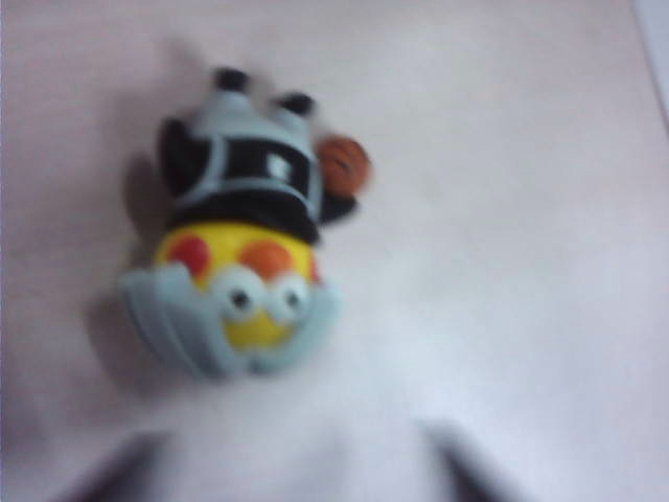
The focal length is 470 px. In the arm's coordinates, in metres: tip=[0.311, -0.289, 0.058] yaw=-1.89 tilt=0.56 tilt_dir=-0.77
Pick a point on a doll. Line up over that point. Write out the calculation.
Doll: at (246, 263)
Going straight down, the gripper lands at: (278, 399)
Error right in the image ≈ -0.011 m
Error up in the image ≈ 0.035 m
Image right, in the arm's axes = (cos(yaw), sin(yaw)) = (cos(-1.89), sin(-1.89)) = (-0.314, -0.949)
Image up, in the arm's axes = (-sin(yaw), cos(yaw)) = (0.949, -0.314)
Move = error right × image right + error up × image up = -0.011 × (-0.314, -0.949) + 0.035 × (0.949, -0.314) = (0.037, -0.001) m
Target = tip + move = (0.311, -0.289) + (0.037, -0.001) = (0.348, -0.290) m
Length of the move = √(0.037² + (-0.001)²) = 0.037 m
Lined up before the move (within 0.02 m)? 0.037 ≥ 0.02, so no
